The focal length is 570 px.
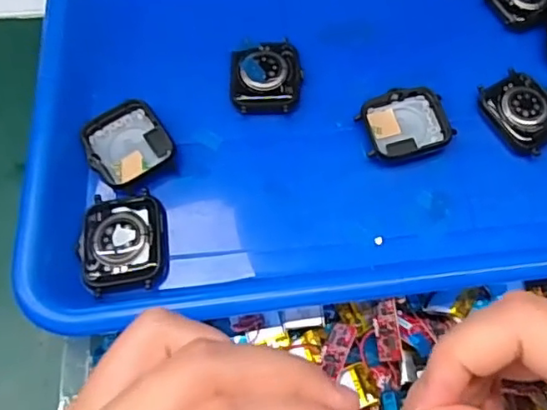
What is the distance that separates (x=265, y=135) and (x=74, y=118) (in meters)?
0.092

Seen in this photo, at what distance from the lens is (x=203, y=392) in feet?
0.512

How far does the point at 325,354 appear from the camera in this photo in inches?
10.15

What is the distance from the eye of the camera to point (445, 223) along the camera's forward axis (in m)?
0.280

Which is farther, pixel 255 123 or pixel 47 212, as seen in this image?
pixel 255 123

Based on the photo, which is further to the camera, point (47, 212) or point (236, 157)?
point (236, 157)

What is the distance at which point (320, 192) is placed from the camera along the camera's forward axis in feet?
0.940

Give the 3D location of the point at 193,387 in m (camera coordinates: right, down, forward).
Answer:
(-0.020, 0.046, 0.157)

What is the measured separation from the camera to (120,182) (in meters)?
0.286

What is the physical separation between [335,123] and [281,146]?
0.031m

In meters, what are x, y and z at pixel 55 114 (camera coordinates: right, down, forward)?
(-0.102, -0.044, 0.286)

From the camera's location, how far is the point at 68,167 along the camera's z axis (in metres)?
0.284

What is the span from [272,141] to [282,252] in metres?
0.059

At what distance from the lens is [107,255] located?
272 millimetres

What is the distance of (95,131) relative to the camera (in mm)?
300

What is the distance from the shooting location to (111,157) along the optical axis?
297 millimetres

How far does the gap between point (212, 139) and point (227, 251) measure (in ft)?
0.195

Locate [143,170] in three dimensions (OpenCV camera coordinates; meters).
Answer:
(-0.062, -0.018, 0.290)

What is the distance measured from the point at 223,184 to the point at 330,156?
0.056 m

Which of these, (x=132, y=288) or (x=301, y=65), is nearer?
(x=132, y=288)

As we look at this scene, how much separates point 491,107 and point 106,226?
20.1cm
